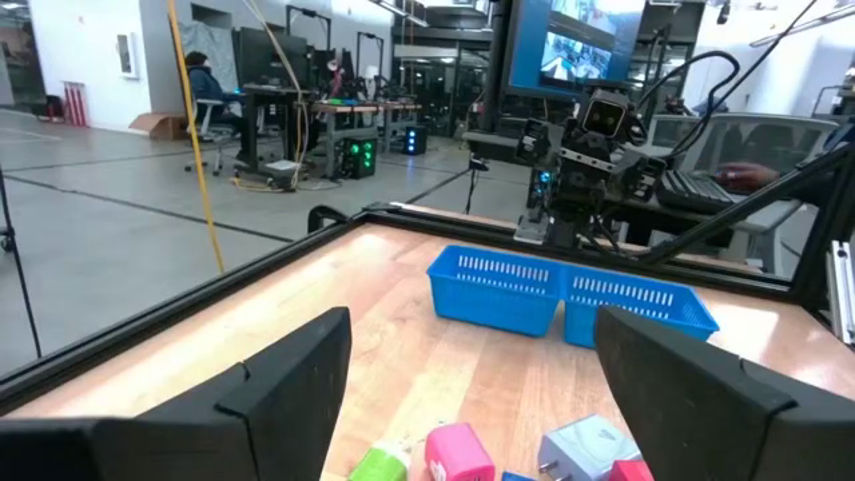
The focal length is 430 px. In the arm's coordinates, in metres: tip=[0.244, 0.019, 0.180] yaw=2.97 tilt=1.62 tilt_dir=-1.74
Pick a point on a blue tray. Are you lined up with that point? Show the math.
Blue tray: pixel (497, 289)
Spot straight below the gripper: below the image
Gap right in the image ≈ 0.074 m
Gap up in the image ≈ 0.329 m
Image right, in the arm's axes = (cos(yaw), sin(yaw)) = (cos(2.97), sin(2.97)) = (-0.985, 0.171)
Image up, in the arm's axes = (-sin(yaw), cos(yaw)) = (-0.171, -0.985)
Move = gap right × image right + gap up × image up = 0.074 × (-0.985, 0.171) + 0.329 × (-0.171, -0.985) = (-0.129, -0.311) m
Goal = tip + move = (0.244, 0.019) + (-0.129, -0.311) = (0.115, -0.292) m
Distance to move = √((-0.129)² + (-0.311)²) = 0.337 m
Lined up (within 0.02 m)? 0.337 ≥ 0.02, so no
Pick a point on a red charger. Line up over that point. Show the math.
Red charger: pixel (458, 461)
Spot straight below the gripper: below the image
Gap right in the image ≈ 0.024 m
Gap up in the image ≈ 0.117 m
Image right, in the arm's axes = (cos(yaw), sin(yaw)) = (cos(2.97), sin(2.97)) = (-0.985, 0.171)
Image up, in the arm's axes = (-sin(yaw), cos(yaw)) = (-0.171, -0.985)
Move = gap right × image right + gap up × image up = 0.024 × (-0.985, 0.171) + 0.117 × (-0.171, -0.985) = (-0.044, -0.111) m
Goal = tip + move = (0.244, 0.019) + (-0.044, -0.111) = (0.200, -0.092) m
Distance to move = √((-0.044)² + (-0.111)²) = 0.119 m
Lined up to begin with (within 0.02 m)? 0.119 ≥ 0.02, so no
